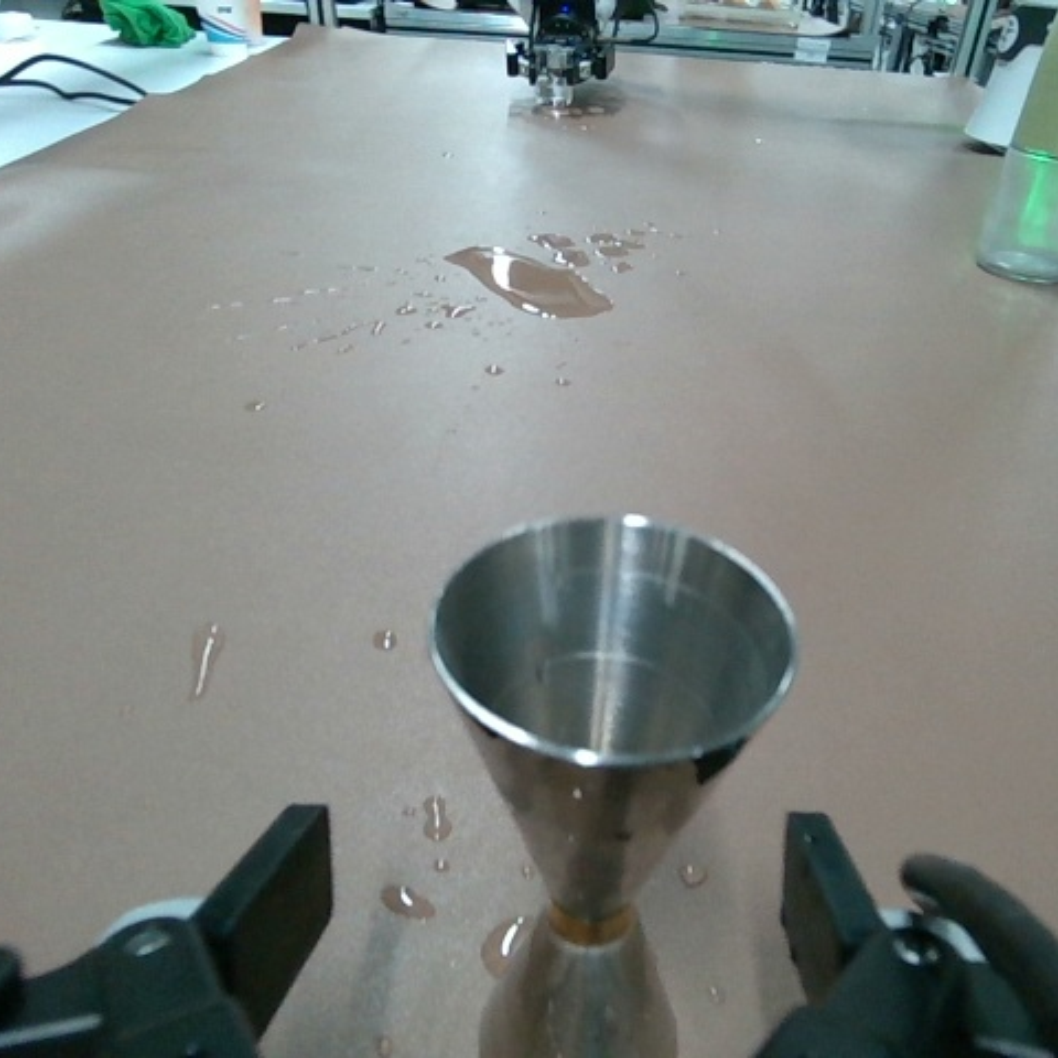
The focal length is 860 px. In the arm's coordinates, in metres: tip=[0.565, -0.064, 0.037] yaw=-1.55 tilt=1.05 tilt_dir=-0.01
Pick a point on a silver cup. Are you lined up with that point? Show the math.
Silver cup: at (616, 651)
Going straight down, the gripper lands at: (557, 861)
Error right in the picture ≈ 0.008 m
Error up in the picture ≈ 0.001 m
Picture right, in the arm's axes = (cos(yaw), sin(yaw)) = (cos(-1.55), sin(-1.55)) = (0.021, -1.000)
Picture up, in the arm's axes = (-sin(yaw), cos(yaw)) = (1.000, 0.021)
Move = error right × picture right + error up × picture up = 0.008 × (0.021, -1.000) + 0.001 × (1.000, 0.021) = (0.001, -0.008) m
Target = tip + move = (0.565, -0.064) + (0.001, -0.008) = (0.566, -0.072) m
Length of the move = √(0.001² + (-0.008)²) = 0.008 m
Lined up (within 0.02 m)? 0.008 < 0.02, so yes
